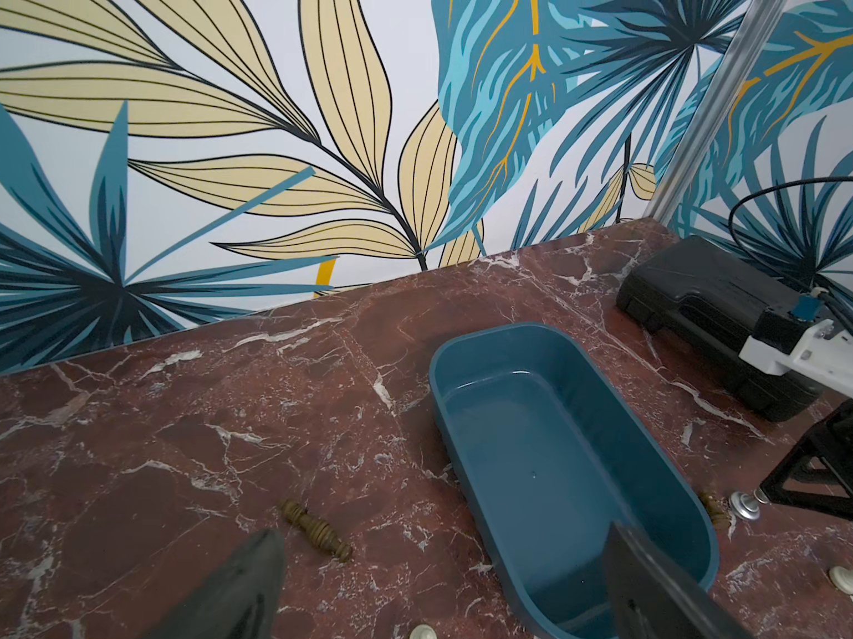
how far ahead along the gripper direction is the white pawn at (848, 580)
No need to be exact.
13 cm.

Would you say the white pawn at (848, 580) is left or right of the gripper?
The white pawn at (848, 580)? right.

